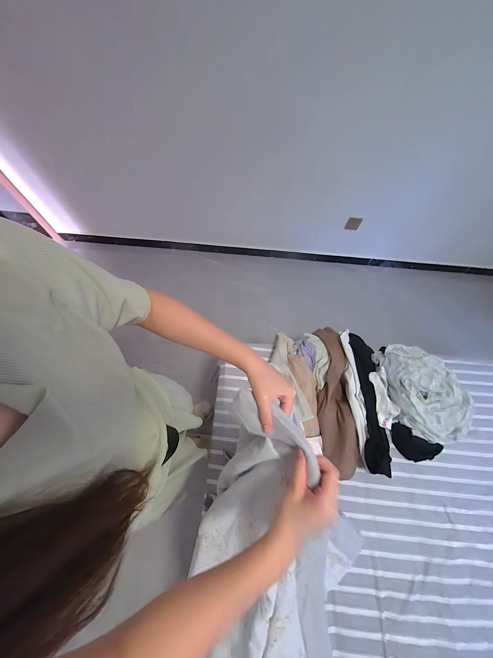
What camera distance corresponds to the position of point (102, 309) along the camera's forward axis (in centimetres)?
27.2

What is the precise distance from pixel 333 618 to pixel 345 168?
65.49 inches

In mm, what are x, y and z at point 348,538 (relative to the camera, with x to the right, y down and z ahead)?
(299, 614, 631)

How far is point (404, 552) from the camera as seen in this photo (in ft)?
2.233

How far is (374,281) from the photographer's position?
175.3 centimetres

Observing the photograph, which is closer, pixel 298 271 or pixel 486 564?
pixel 486 564

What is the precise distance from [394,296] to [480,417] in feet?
3.708

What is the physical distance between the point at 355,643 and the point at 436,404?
0.745m

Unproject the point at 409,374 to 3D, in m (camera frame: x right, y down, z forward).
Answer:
(0.623, 0.173, 0.823)

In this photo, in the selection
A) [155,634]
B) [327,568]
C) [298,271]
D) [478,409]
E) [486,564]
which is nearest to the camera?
[155,634]

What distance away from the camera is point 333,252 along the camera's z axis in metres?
1.678

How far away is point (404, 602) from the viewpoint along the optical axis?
0.632m

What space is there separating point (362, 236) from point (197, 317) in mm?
1617

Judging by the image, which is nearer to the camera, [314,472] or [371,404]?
[314,472]

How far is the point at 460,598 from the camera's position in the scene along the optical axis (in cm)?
64.0

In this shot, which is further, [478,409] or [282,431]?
[478,409]

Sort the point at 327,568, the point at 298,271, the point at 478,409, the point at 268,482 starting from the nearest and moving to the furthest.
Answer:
the point at 268,482 < the point at 327,568 < the point at 478,409 < the point at 298,271

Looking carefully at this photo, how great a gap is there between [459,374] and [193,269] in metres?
1.769

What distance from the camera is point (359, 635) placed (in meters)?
0.605

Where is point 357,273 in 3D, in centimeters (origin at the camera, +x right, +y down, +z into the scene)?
(89.8, -44.7, 174.2)

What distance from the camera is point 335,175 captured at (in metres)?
1.072

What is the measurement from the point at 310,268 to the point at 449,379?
47.74 inches

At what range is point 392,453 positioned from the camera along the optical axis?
785mm
